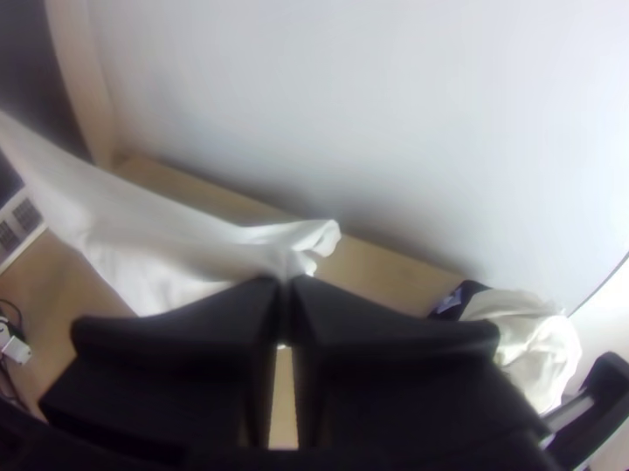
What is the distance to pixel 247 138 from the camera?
0.770 metres

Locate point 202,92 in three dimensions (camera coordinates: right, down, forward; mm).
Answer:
(-308, -395, 720)

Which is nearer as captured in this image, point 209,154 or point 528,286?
point 528,286

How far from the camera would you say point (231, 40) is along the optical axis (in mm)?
572

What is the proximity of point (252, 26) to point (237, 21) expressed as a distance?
0.046m

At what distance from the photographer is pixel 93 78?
2.974 feet

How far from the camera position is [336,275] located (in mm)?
607

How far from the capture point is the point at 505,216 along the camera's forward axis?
1.935ft

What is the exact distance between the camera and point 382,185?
0.693 meters

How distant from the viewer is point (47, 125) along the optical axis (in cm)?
109.4

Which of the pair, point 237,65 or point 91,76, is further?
point 91,76

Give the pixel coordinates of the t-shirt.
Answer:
(156, 241)

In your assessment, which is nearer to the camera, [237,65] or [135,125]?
[237,65]

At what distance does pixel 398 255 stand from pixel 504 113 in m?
0.372

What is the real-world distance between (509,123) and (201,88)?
0.763 meters

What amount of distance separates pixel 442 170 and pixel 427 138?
0.081 m

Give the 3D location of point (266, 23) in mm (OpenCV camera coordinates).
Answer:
(-95, -447, 512)

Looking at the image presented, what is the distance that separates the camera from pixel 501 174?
528mm
